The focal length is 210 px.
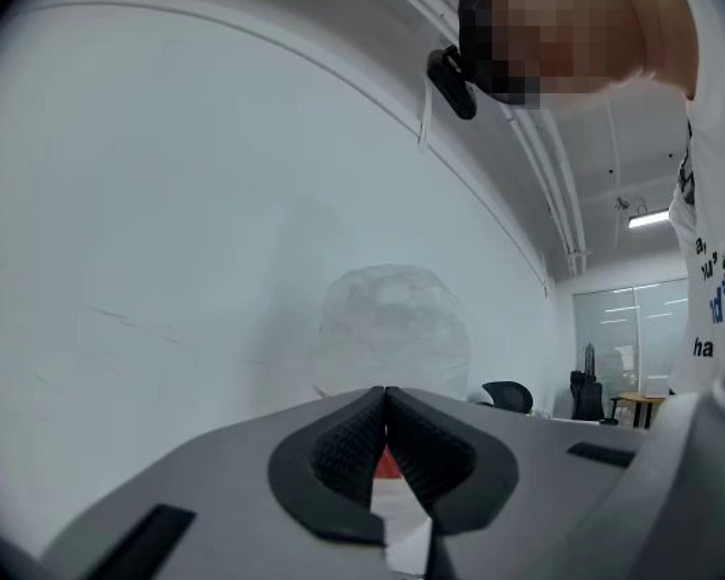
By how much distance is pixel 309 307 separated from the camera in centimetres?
41.2

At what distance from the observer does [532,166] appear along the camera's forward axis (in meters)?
1.174

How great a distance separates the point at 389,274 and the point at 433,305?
0.071m

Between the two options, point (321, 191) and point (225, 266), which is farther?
point (321, 191)

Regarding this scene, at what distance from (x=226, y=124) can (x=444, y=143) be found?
1.025 meters

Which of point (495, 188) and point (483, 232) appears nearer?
point (483, 232)

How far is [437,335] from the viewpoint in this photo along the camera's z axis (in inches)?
9.80

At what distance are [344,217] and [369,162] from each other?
23.5 centimetres

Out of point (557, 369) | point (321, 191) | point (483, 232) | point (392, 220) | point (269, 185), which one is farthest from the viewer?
point (557, 369)

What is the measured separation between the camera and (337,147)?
20.23 inches

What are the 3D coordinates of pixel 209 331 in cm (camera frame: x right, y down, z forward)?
(-25.9, 6.9, 30.6)

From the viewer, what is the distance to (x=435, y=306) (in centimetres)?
25.7

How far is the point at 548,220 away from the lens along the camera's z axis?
6.633 feet

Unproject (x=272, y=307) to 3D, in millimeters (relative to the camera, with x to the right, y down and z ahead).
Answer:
(-169, 33, 372)

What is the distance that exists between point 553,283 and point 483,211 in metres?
2.820

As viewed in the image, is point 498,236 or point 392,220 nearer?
point 392,220

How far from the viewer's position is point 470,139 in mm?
1202

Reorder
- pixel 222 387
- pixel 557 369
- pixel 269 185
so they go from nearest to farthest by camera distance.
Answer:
pixel 222 387
pixel 269 185
pixel 557 369

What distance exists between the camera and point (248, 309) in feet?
1.144

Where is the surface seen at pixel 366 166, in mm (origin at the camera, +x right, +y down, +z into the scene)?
(7, -370, 565)

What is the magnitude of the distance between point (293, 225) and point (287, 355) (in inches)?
10.38

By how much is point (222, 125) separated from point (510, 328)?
1.516 metres

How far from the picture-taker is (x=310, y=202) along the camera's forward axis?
449mm
